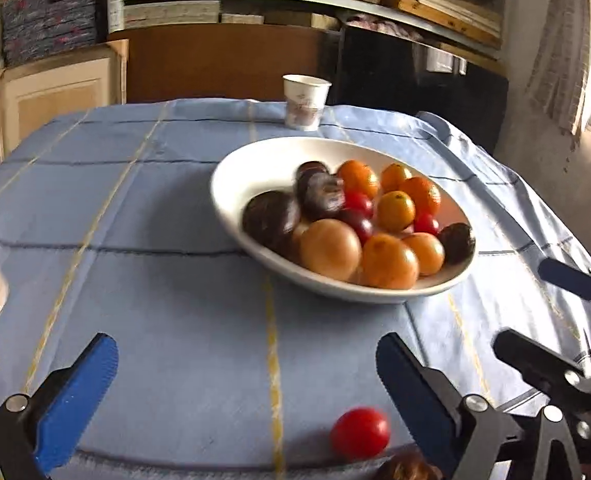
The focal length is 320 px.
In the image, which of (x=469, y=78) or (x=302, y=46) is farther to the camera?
(x=469, y=78)

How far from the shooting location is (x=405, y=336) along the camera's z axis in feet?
0.713

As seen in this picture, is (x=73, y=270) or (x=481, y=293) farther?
(x=481, y=293)

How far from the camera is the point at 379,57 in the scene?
44.30 inches

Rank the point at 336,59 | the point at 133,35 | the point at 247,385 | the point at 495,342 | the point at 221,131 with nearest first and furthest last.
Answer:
1. the point at 495,342
2. the point at 247,385
3. the point at 221,131
4. the point at 133,35
5. the point at 336,59

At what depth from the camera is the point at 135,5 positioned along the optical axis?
911 millimetres

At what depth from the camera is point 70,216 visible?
0.256 metres

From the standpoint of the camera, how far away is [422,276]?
0.806ft

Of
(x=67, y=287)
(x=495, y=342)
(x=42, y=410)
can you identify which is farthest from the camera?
(x=67, y=287)

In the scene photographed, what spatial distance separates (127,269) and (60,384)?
0.567ft

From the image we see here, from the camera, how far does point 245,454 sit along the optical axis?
13.9cm

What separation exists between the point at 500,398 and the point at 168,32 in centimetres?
139.5

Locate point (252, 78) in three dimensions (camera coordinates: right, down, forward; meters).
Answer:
(-0.157, -0.663, 1.173)

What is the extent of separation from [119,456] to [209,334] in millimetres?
98

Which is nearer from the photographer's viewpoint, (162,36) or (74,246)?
(74,246)

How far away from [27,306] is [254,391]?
7.16 inches

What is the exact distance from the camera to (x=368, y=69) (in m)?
1.152

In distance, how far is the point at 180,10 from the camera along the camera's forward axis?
38.63 inches

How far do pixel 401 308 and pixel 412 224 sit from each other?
91 millimetres

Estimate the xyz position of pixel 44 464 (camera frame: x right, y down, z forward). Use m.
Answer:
(-0.056, 0.054, 0.042)

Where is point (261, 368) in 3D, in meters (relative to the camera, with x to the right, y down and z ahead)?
(-0.019, 0.078, 0.183)

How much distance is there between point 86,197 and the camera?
11.16 inches

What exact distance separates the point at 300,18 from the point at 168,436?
145.7 centimetres
